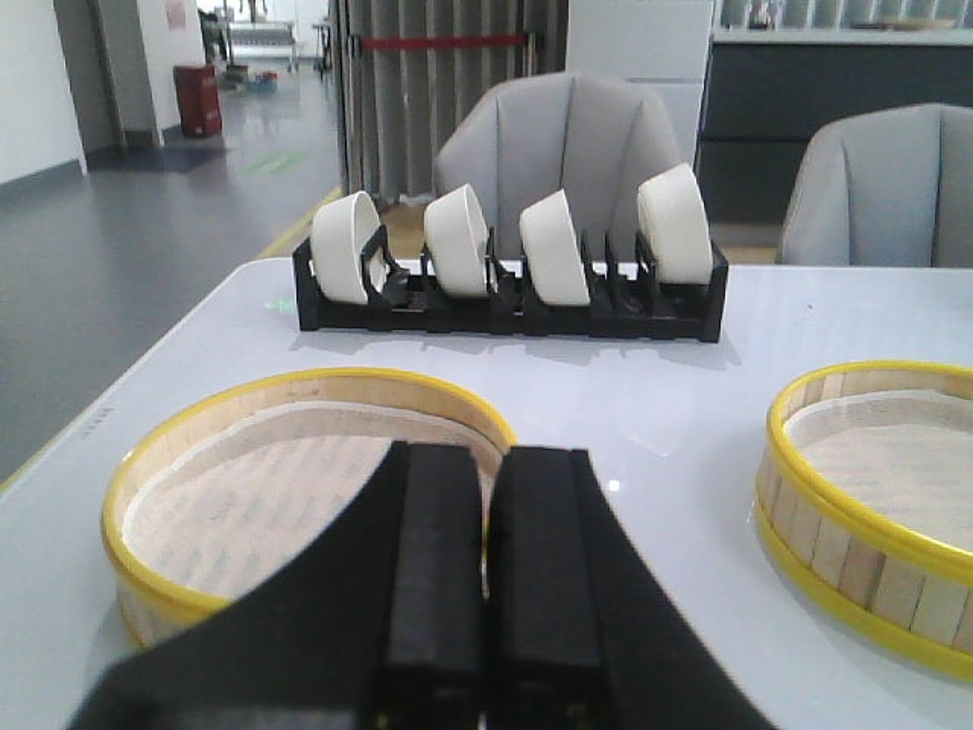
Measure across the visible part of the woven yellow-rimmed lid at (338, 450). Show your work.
Physical size ≈ 21.9 cm
Edge pixels: (108, 552), (471, 392)
Size in pixels = √((471 − 108)² + (552 − 392)²) = 397 px
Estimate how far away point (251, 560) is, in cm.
39.3
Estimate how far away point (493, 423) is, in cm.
45.0
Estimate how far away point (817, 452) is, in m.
0.483
